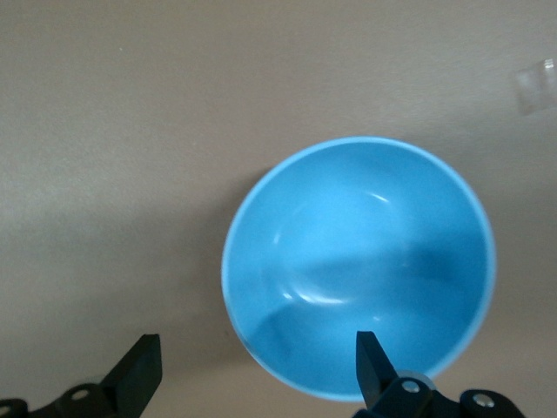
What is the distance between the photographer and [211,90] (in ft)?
0.67

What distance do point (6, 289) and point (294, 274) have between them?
18.7 cm

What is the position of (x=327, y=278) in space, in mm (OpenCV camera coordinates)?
(29, 41, 210)

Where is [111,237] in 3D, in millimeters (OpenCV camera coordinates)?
(-108, 16, 213)

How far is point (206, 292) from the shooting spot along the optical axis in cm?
21.9

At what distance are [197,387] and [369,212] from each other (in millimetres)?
164

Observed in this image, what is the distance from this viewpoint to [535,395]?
23.3cm

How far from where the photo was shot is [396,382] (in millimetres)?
107

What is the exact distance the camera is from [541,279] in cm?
22.3

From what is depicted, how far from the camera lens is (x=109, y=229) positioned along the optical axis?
213 millimetres

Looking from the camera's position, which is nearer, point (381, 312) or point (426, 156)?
point (426, 156)

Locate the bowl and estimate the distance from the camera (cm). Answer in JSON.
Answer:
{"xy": [359, 266], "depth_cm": 21.0}

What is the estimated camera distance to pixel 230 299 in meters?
0.16

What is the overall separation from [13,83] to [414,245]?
259 mm

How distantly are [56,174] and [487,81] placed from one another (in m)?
0.27

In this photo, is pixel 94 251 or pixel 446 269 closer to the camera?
pixel 446 269

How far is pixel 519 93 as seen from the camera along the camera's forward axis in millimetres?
206

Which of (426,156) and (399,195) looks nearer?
(426,156)
